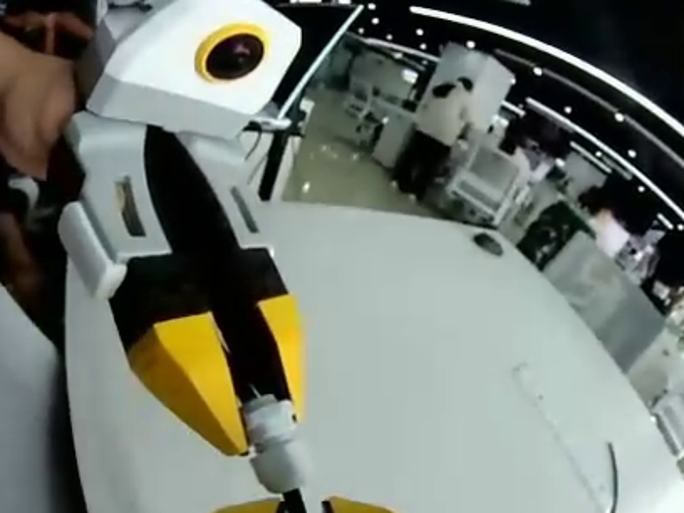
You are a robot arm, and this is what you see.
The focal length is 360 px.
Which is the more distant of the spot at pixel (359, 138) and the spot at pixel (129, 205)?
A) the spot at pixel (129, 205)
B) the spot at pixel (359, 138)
B
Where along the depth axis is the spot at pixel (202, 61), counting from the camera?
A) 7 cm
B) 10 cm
B
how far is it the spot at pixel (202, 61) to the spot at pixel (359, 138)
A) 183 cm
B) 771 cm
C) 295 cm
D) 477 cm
D
